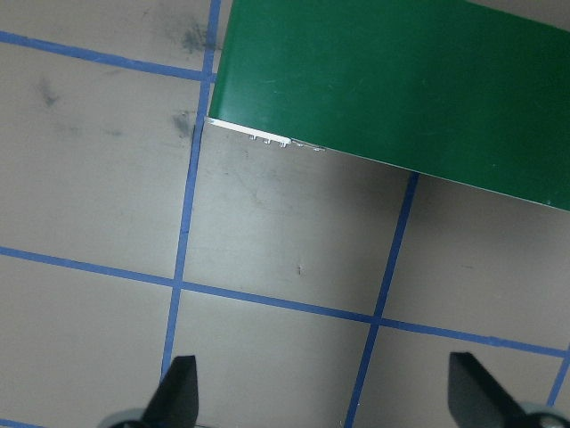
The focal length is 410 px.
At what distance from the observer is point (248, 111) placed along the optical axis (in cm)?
37.2

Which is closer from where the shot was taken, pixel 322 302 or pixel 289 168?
pixel 289 168

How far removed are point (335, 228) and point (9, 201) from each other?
1.229 ft

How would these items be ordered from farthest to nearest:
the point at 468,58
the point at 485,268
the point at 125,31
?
the point at 485,268 → the point at 125,31 → the point at 468,58

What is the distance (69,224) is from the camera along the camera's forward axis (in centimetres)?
47.5

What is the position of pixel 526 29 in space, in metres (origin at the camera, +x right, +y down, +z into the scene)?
(0.210, -0.162, 0.361)

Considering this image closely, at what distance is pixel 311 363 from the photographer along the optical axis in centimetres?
50.9

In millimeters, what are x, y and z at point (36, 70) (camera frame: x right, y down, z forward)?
(-269, -152, 438)

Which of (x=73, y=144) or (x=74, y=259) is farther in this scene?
(x=74, y=259)

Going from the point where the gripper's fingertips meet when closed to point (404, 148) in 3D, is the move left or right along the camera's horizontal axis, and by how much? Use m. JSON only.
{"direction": "right", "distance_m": 0.094}

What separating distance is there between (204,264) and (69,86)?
24.2 cm

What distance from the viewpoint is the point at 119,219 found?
47.3 centimetres

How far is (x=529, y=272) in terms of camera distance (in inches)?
18.77

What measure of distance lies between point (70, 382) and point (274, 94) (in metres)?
0.444

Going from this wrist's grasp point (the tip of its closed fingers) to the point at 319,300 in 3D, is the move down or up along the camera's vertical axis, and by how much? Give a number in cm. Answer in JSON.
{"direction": "down", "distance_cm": 4.5}

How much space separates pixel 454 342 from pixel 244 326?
255 mm

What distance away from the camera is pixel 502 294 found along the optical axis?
48.3 cm

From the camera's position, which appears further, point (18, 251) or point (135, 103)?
point (18, 251)

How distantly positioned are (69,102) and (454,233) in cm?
44.9

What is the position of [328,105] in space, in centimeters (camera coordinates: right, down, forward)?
(3.5, -9.7, 37.0)

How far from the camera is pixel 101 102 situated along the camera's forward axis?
444 millimetres

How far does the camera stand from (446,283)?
48.2 cm

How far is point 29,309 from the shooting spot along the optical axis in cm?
50.0

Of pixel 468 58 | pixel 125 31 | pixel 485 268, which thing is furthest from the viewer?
pixel 485 268

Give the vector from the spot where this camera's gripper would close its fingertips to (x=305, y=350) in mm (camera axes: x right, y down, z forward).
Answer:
(9, 110, 345)

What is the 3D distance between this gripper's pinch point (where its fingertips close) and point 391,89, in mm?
279

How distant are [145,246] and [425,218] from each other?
323mm
